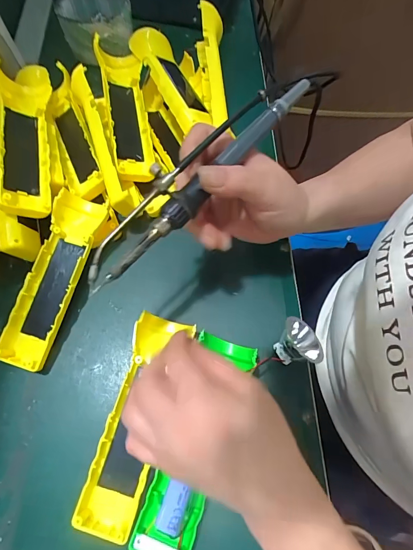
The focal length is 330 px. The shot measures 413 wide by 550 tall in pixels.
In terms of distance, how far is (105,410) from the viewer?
0.294 m

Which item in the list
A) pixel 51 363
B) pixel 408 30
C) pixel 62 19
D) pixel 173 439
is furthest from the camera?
pixel 408 30

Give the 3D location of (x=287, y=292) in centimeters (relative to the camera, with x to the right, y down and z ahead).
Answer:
(8.0, 1.7, 32.3)

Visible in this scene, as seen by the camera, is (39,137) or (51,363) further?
(39,137)

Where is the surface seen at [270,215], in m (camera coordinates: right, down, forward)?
(0.047, -0.043, 0.241)

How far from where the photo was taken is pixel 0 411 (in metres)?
0.279

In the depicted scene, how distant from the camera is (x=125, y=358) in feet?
1.017

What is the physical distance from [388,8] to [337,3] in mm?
184

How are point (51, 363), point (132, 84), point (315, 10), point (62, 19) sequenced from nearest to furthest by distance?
point (51, 363) < point (132, 84) < point (62, 19) < point (315, 10)

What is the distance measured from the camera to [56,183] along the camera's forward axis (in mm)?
328

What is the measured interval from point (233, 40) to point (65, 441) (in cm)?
52.7

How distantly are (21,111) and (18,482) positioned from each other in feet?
1.139

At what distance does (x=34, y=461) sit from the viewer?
268 millimetres

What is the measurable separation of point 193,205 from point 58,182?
18.2cm

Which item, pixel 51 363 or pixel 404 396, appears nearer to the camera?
pixel 404 396

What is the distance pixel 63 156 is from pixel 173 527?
0.353m

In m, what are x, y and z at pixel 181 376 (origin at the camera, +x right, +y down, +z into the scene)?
(-0.015, 0.061, 0.198)

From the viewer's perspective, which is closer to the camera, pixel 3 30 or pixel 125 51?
pixel 3 30

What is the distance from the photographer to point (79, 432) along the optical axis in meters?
0.283

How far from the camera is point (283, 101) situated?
0.776ft

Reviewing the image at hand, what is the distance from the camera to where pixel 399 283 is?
0.695 feet

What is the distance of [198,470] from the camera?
7.44 inches

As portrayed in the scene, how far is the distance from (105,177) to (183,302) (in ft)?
0.458
